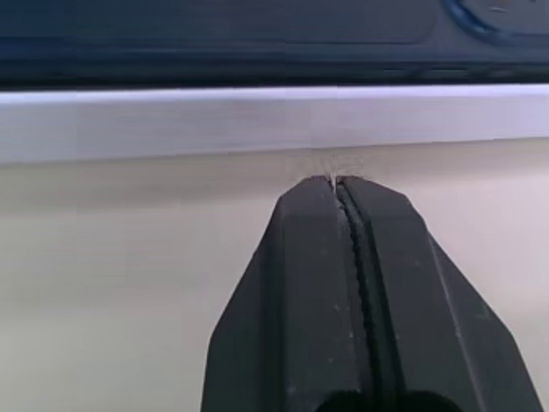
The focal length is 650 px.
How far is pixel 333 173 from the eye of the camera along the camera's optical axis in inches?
5.08

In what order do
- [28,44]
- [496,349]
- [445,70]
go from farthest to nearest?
[445,70], [28,44], [496,349]

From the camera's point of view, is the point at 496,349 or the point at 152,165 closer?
the point at 496,349

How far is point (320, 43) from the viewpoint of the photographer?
12.4 centimetres

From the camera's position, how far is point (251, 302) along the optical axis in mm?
71

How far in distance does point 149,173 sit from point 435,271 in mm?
65

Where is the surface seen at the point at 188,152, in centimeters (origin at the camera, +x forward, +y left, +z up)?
(12.1, 1.6, 1.0)

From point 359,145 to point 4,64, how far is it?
0.07 meters

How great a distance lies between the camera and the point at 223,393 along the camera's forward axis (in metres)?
0.06

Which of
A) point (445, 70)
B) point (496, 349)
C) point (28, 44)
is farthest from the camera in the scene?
point (445, 70)

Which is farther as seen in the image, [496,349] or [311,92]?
[311,92]

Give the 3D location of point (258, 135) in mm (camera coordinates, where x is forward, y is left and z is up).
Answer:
(123, 3, 14)

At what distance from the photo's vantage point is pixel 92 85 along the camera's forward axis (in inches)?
4.43

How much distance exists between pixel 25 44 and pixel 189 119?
3.0 cm

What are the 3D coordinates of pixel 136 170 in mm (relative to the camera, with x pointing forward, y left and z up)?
(119, 26, 7)

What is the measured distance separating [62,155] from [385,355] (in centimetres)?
7.6

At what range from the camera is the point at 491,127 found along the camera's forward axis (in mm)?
144

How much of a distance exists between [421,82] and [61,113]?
0.07 metres

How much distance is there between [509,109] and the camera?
0.14m

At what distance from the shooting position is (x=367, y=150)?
134mm

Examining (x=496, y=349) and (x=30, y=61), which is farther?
(x=30, y=61)

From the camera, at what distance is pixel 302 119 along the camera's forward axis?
12.3cm
